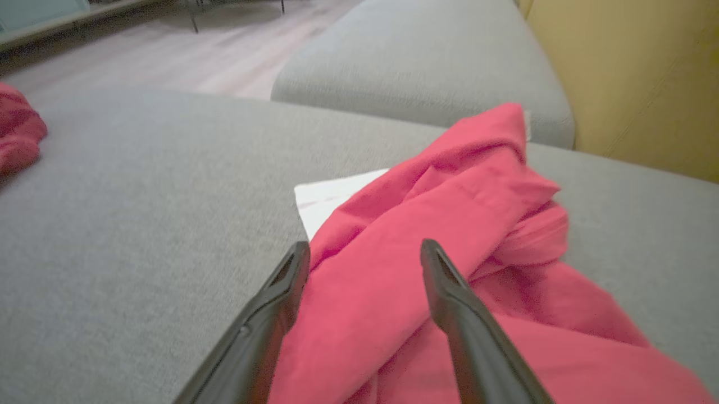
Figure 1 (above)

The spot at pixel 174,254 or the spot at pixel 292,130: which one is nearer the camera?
spot at pixel 174,254
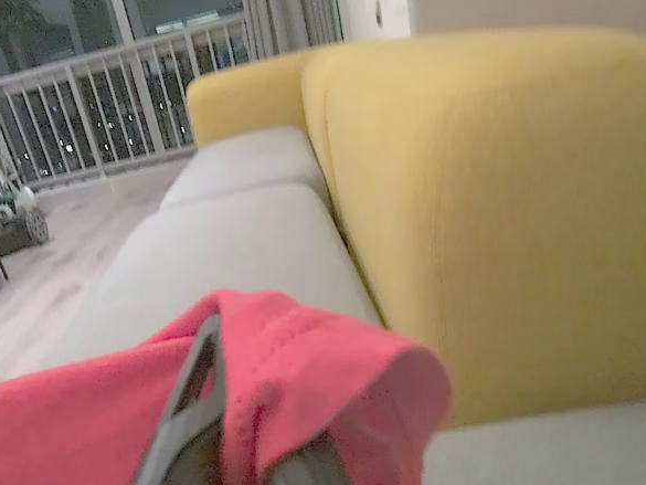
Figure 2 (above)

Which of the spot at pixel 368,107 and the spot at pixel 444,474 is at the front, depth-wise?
spot at pixel 444,474
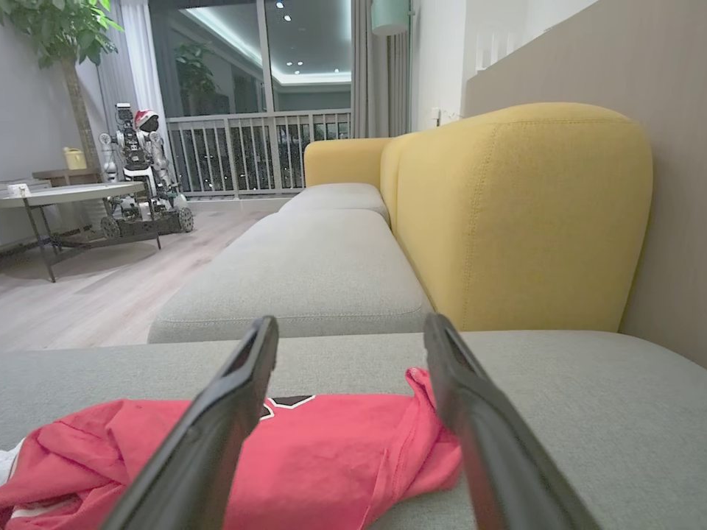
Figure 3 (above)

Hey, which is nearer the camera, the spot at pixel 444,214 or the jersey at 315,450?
jersey at 315,450
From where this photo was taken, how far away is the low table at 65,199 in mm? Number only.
1902
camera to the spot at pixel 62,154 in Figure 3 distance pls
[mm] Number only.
3043
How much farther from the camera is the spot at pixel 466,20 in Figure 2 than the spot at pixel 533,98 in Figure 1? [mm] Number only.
910
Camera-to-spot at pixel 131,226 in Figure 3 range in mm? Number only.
2827
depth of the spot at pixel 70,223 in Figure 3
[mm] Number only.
3029
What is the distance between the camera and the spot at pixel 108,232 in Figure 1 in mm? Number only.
199
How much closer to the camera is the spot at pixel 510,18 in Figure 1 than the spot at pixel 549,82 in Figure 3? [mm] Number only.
307
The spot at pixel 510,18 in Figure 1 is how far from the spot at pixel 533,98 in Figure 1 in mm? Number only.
401
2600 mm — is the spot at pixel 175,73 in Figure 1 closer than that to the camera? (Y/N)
Y
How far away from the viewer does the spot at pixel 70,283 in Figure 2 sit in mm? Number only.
2267
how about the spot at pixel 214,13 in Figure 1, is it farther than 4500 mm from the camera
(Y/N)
N
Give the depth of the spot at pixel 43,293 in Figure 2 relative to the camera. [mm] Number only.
2185
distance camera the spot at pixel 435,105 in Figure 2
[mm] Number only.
590
